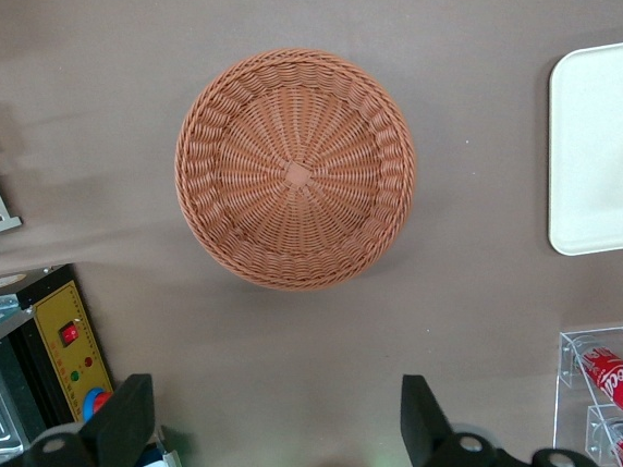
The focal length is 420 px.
camera depth of point (x=286, y=222):
57.2 cm
point (x=461, y=24) depth value:
52.1 cm
further back: point (x=350, y=191) or point (x=523, y=433):
point (x=523, y=433)
point (x=449, y=59) depth (from camera):
53.1 cm
point (x=601, y=162) z-depth:
55.7 cm
